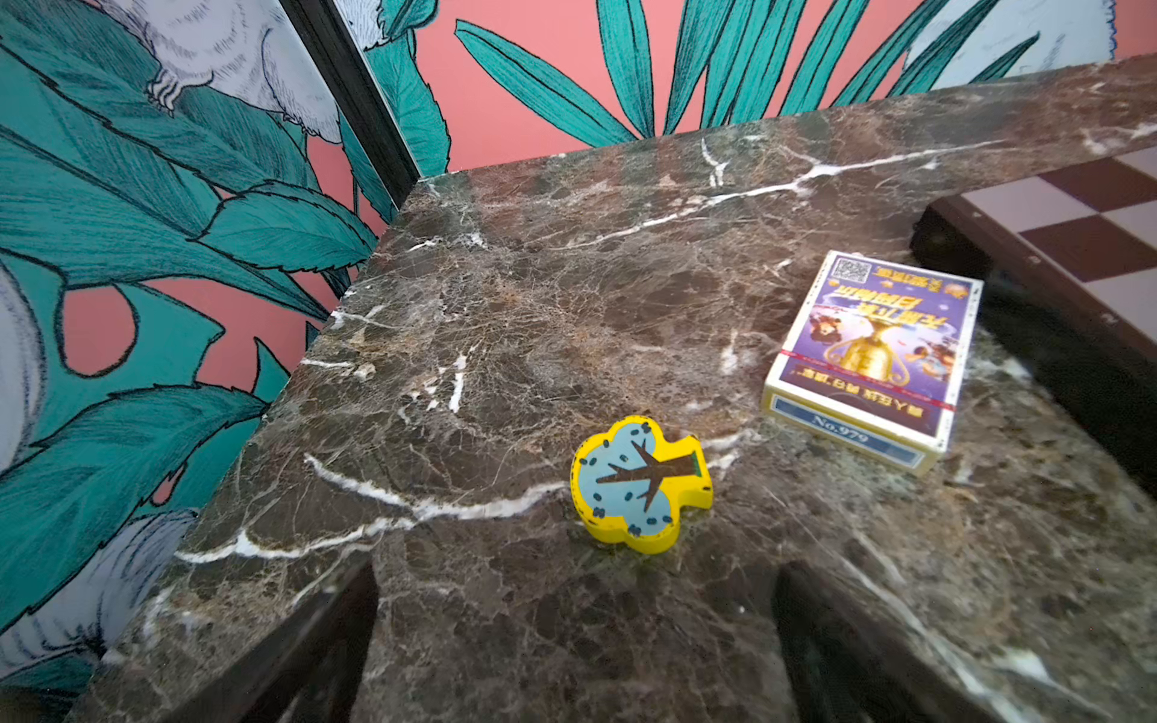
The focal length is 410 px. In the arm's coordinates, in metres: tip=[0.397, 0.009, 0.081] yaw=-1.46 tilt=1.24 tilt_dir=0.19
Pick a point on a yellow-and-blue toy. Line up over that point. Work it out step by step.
Yellow-and-blue toy: at (640, 475)
Where the gripper would land: (610, 639)
Offset right in the image ≈ 0.017 m
Offset up in the image ≈ 0.048 m
Image right, in the arm's axes = (cos(yaw), sin(yaw)) = (cos(-1.46), sin(-1.46)) = (0.111, -0.994)
Image up, in the arm's axes = (-sin(yaw), cos(yaw)) = (0.994, 0.111)
Move = offset right · image right + offset up · image up = 0.017 · (0.111, -0.994) + 0.048 · (0.994, 0.111) = (0.050, -0.012) m
New position = tip + move = (0.397, 0.009) + (0.050, -0.012) = (0.447, -0.003) m
Distance to move = √(0.050² + (-0.012)²) = 0.051 m
Lined up before moving (within 0.02 m)? 0.051 ≥ 0.02, so no
